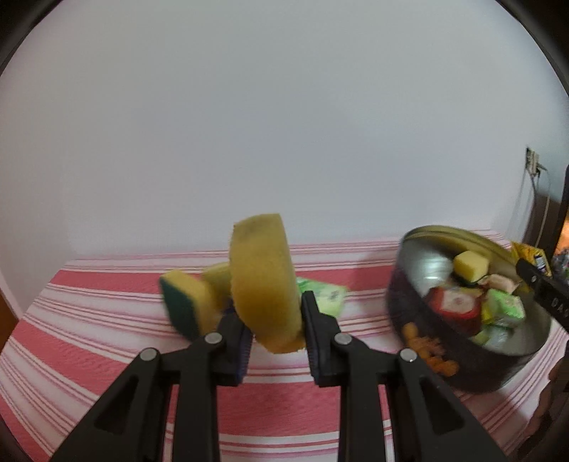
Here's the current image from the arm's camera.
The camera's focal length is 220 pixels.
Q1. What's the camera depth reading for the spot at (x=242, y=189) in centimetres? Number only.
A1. 35.1

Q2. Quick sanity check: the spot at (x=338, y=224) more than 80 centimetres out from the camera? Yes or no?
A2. no

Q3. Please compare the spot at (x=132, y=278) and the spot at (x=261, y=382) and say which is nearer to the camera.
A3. spot at (x=261, y=382)

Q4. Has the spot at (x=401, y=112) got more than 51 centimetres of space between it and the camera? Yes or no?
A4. no

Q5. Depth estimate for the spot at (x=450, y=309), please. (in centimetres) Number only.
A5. 15.9

